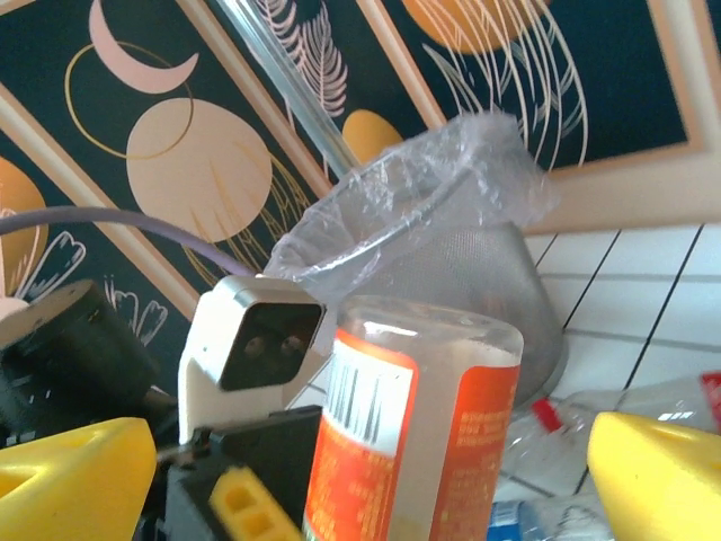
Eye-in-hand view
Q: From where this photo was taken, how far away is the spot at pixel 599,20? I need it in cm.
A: 48.5 cm
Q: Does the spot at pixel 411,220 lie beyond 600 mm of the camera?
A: nope
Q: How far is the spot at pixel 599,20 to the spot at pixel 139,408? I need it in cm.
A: 57.5 cm
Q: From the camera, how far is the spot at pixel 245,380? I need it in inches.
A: 7.0 in
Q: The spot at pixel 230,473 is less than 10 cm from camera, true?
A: nope
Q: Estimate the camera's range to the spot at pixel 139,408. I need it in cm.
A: 22.0 cm
